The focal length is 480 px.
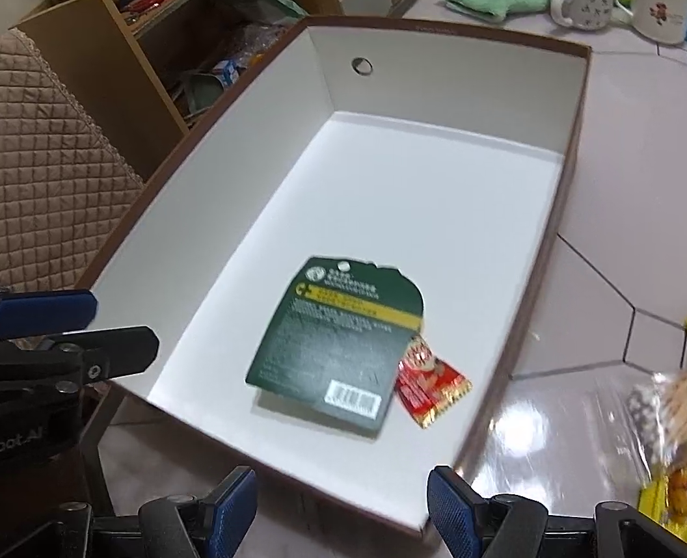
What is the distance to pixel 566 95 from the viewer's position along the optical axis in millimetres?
335

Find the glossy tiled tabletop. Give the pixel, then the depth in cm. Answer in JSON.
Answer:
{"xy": [682, 182], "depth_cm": 35.3}

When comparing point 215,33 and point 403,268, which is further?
point 215,33

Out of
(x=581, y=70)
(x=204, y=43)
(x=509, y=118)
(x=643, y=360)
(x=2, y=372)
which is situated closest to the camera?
(x=2, y=372)

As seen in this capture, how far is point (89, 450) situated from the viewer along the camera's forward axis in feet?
1.086

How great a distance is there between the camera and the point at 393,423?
293 millimetres

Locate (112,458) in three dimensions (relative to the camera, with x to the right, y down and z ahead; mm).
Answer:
(-179, 132, 324)

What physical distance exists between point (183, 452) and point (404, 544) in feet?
0.550

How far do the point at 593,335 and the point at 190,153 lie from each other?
306 millimetres

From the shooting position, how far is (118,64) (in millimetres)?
728

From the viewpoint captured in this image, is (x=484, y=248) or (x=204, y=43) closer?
(x=484, y=248)

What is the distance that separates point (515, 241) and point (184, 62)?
108.7 cm

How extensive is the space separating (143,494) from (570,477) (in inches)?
11.42

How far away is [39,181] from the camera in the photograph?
2.459 ft

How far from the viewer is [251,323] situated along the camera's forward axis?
0.360 meters

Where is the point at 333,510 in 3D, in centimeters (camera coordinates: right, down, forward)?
(-0.6, 14.0, 27.1)

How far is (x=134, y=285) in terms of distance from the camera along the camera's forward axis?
0.311m

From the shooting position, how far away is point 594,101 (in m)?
0.428
